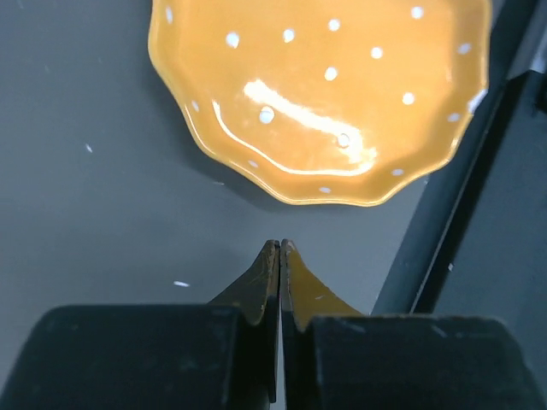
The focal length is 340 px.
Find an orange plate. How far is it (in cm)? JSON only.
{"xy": [331, 102], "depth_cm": 19.4}
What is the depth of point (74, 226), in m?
0.177
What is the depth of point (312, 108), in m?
0.192
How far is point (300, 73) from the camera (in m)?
0.190
